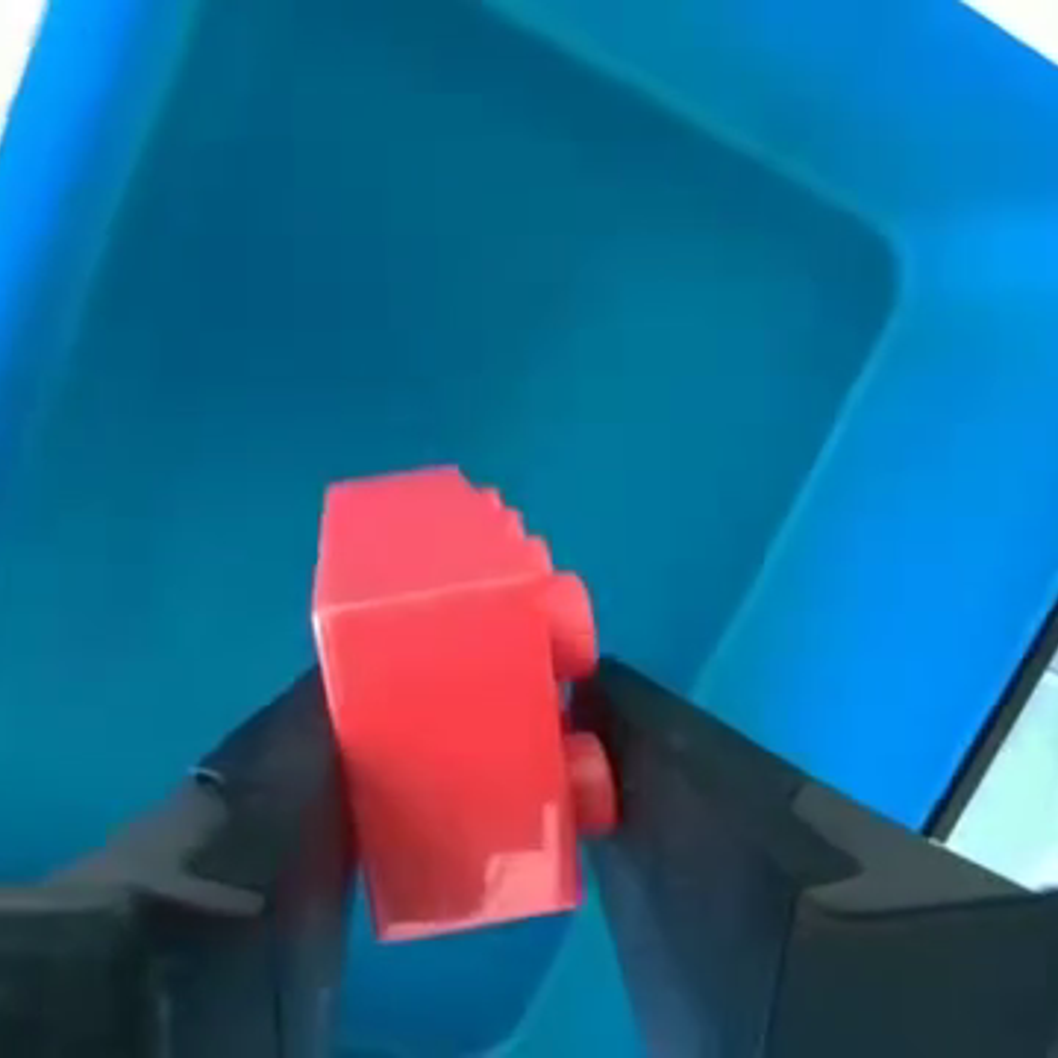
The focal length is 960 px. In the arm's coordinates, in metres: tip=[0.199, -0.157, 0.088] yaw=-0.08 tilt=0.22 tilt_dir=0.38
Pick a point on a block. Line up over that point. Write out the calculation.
Block: pixel (451, 706)
Where the gripper would land: (482, 704)
Gap right in the picture ≈ -0.009 m
Gap up in the picture ≈ 0.010 m
Picture right, in the arm's axes = (cos(yaw), sin(yaw)) = (cos(-0.08), sin(-0.08)) = (0.997, -0.080)
Picture up, in the arm's axes = (-sin(yaw), cos(yaw)) = (0.080, 0.997)
Move = gap right × picture right + gap up × picture up = -0.009 × (0.997, -0.080) + 0.010 × (0.080, 0.997) = (-0.008, 0.011) m
Target = tip + move = (0.199, -0.157) + (-0.008, 0.011) = (0.191, -0.146) m
Length of the move = √((-0.008)² + 0.011²) = 0.014 m
Lined up already (within 0.02 m)? 0.014 < 0.02, so yes
